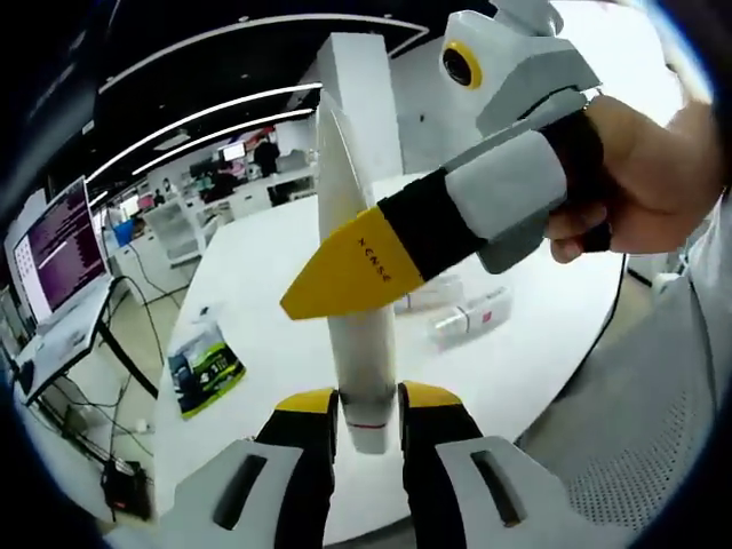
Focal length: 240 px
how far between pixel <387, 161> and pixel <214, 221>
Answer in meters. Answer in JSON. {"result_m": 2.206}
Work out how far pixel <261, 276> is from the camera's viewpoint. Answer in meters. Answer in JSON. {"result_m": 0.472}
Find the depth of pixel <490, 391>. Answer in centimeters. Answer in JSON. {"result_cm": 19.9}
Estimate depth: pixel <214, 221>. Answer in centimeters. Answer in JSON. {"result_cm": 165.4}
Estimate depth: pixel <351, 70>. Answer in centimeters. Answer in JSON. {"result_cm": 216.1}
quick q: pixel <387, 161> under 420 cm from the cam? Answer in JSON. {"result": true}
